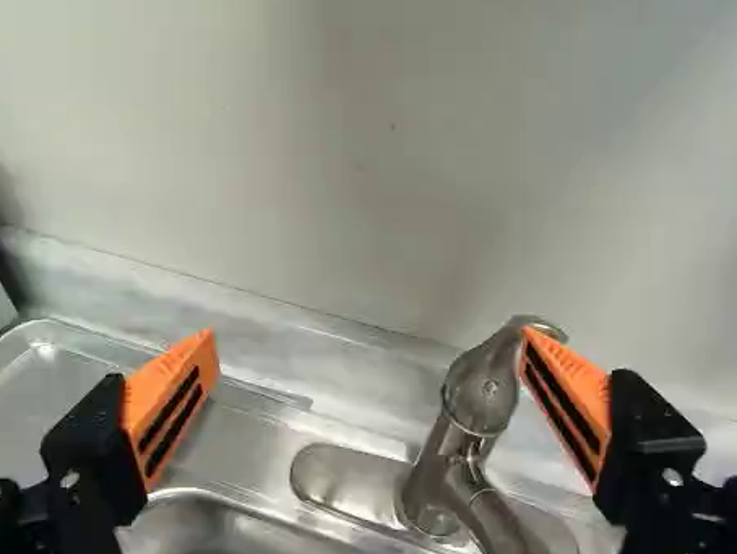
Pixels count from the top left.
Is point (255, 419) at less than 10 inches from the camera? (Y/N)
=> N
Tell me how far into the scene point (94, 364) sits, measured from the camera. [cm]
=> approximately 43.1 centimetres
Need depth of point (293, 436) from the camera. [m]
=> approximately 0.401 metres
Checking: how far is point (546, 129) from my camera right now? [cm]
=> approximately 25.0 centimetres
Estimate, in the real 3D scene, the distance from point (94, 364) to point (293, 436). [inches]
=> approximately 9.3 inches
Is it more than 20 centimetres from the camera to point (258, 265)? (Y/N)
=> Y
